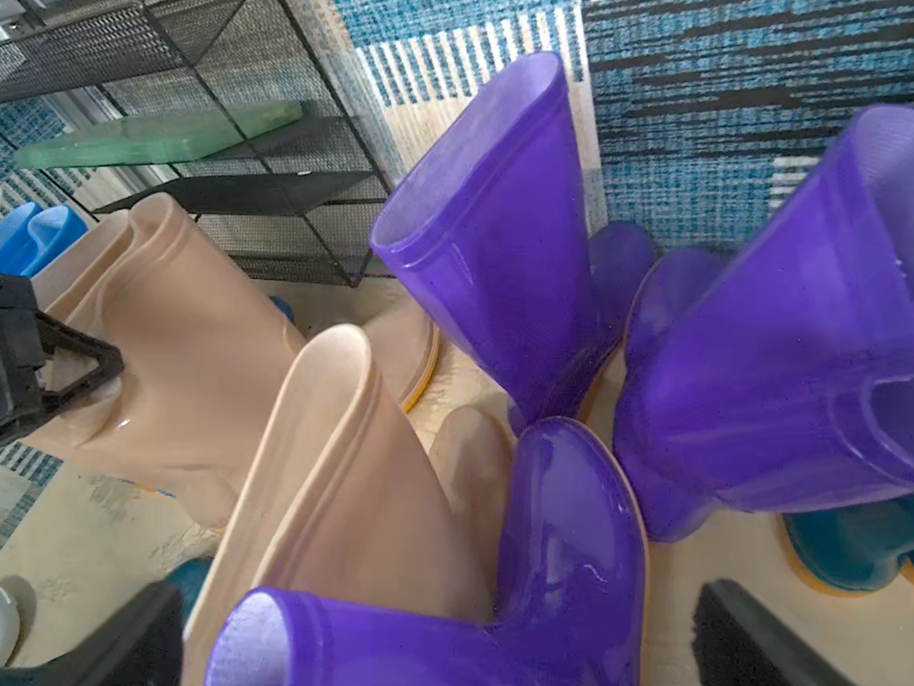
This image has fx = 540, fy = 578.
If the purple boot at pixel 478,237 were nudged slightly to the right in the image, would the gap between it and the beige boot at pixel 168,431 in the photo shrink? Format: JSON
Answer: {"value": "no"}
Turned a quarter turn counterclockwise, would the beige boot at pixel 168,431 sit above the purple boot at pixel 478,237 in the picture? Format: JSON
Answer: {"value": "no"}
